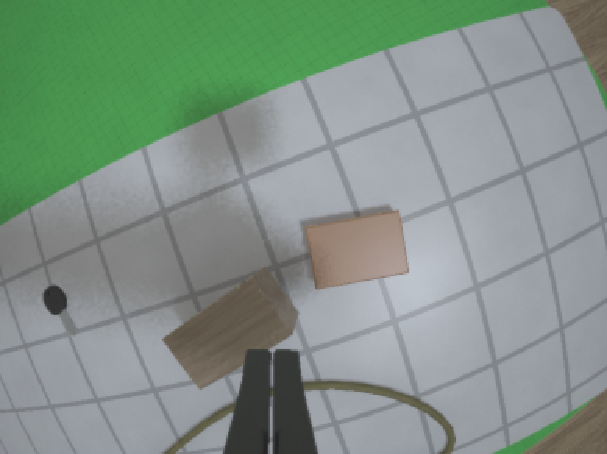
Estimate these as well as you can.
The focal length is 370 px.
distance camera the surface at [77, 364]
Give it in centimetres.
24.1 cm.
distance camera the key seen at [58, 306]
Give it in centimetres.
23.6 cm.
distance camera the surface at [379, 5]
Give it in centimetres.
22.1 cm.
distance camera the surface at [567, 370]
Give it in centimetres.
21.9 cm.
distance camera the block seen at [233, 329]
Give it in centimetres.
18.6 cm.
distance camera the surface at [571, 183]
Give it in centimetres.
21.5 cm.
